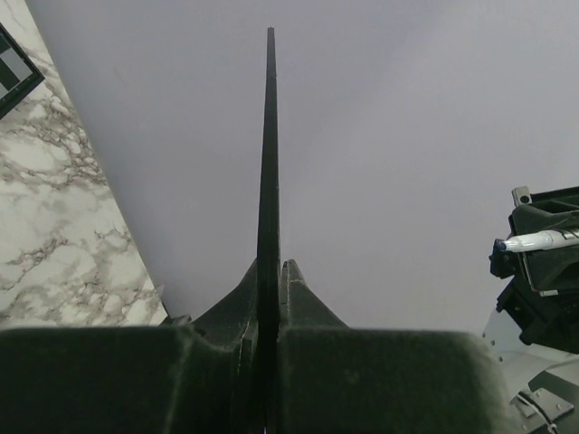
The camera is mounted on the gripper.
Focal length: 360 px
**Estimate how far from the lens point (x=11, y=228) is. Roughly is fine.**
approximately 42 cm

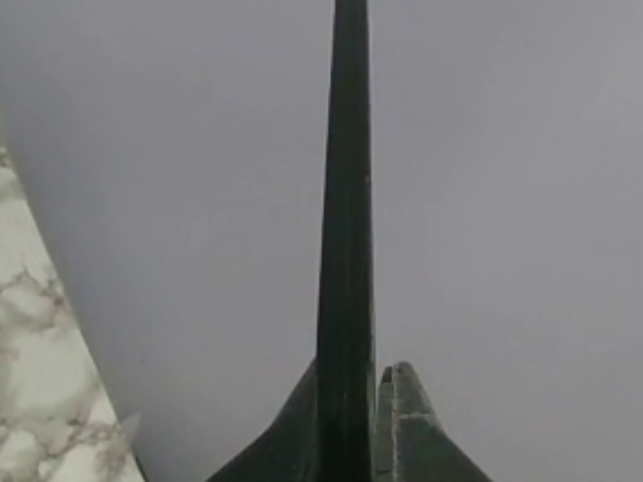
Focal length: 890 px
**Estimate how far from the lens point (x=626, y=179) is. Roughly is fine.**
approximately 63 cm

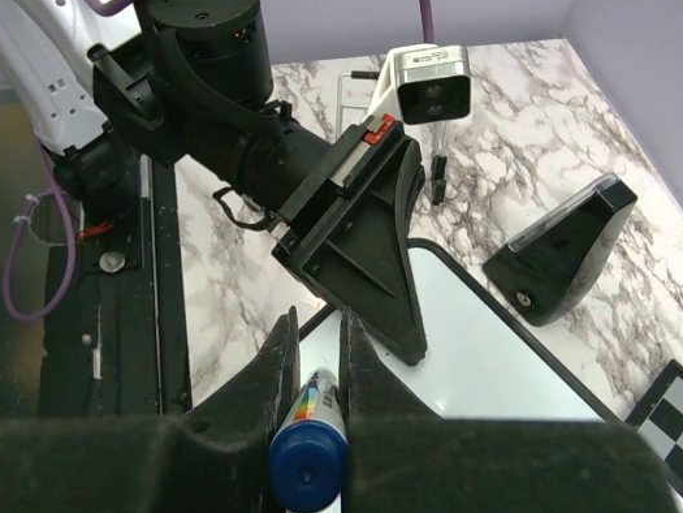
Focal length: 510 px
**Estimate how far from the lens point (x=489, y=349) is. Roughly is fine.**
approximately 27 cm

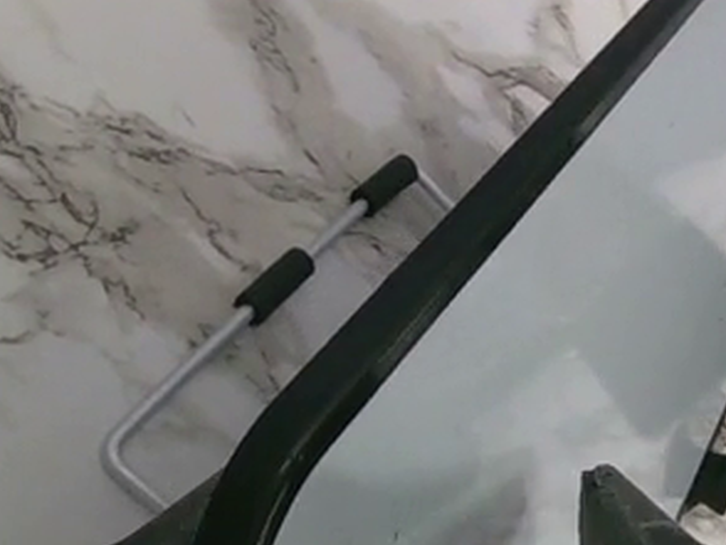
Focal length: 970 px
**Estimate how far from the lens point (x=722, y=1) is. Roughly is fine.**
approximately 17 cm

